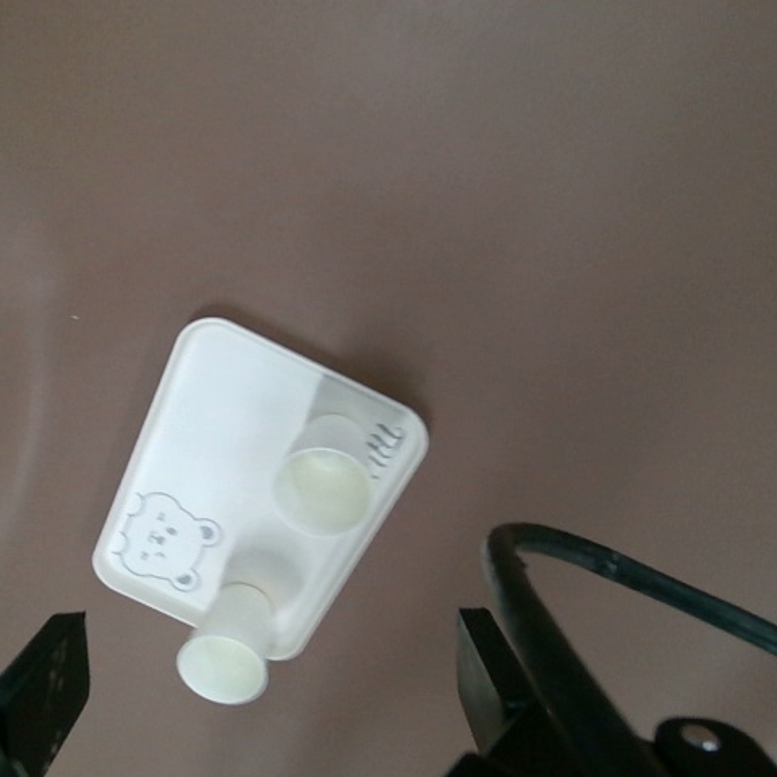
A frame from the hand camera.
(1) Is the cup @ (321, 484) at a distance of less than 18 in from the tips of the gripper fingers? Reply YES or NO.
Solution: YES
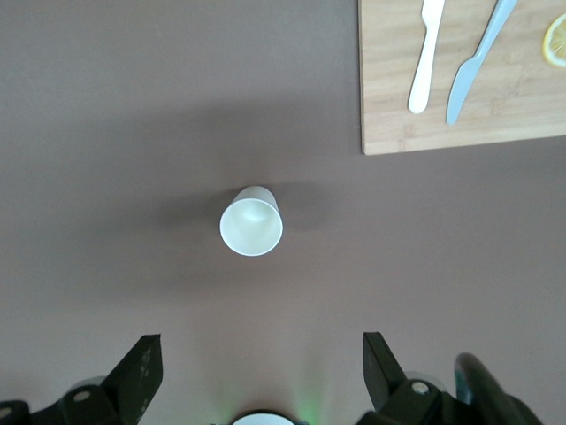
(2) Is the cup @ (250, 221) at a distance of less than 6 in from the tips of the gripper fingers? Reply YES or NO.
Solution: NO
